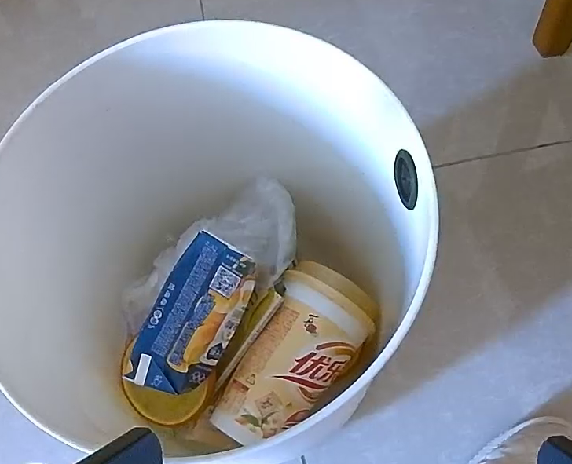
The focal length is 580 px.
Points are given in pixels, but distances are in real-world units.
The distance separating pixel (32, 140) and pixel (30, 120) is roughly 12 mm.
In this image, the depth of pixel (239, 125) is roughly 376 mm.
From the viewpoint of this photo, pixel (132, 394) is 371 mm away.
